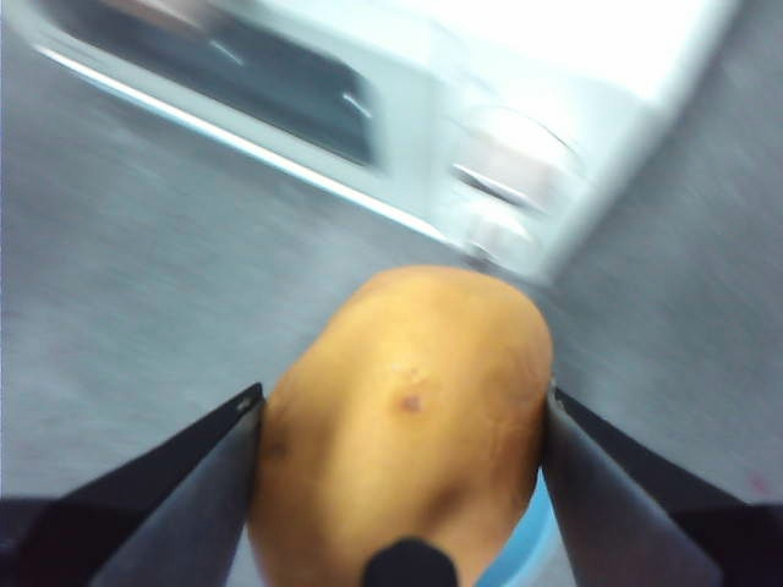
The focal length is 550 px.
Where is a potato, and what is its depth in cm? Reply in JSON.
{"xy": [400, 433], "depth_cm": 9.4}
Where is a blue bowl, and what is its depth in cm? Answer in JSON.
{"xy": [520, 557], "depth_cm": 26.3}
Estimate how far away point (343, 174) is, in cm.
31.7
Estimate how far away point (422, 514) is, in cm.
9.2
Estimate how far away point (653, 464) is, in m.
0.094
